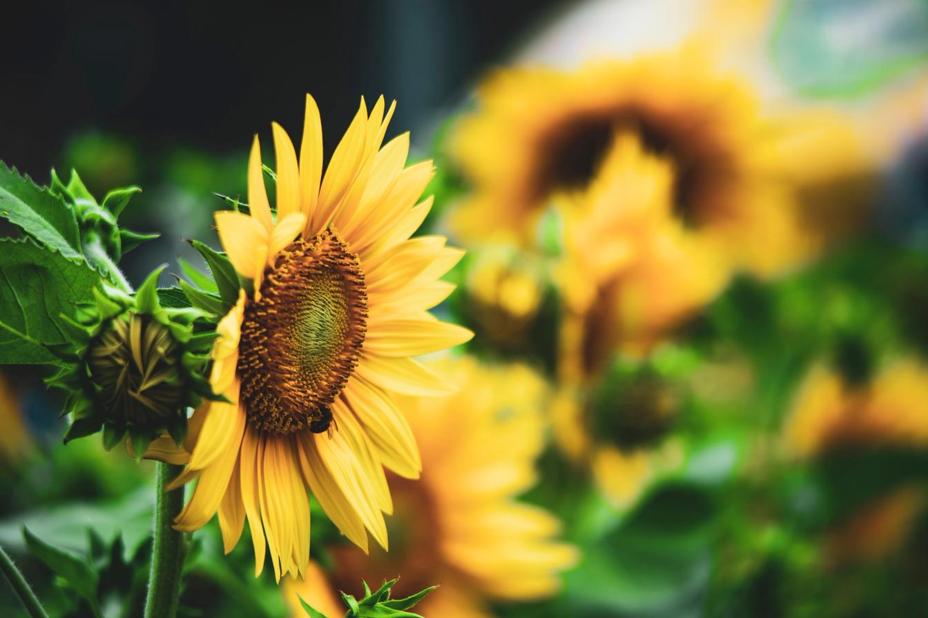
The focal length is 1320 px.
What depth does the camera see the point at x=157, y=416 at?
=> ~0.455 meters
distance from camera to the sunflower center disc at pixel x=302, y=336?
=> ~0.525 meters
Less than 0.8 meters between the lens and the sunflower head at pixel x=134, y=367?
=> yes
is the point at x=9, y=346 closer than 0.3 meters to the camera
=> no
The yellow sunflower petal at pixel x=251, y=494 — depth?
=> ~0.493 meters
